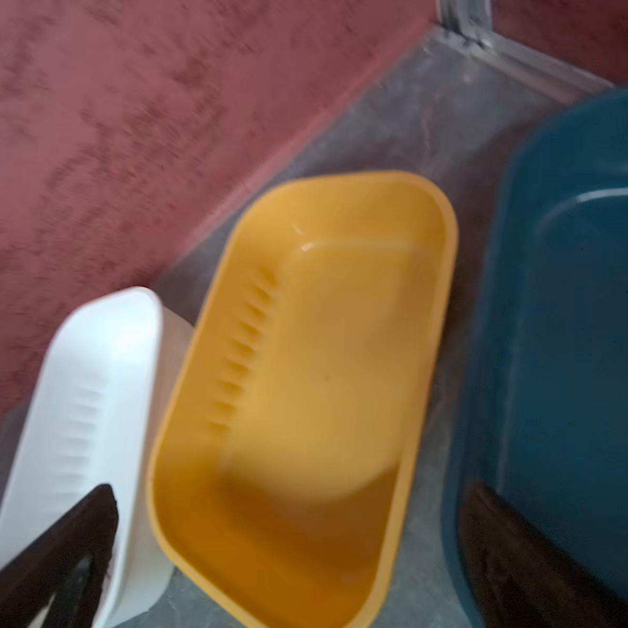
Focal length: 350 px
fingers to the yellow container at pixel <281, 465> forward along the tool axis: 4.6 inches
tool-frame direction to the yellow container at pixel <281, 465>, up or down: down
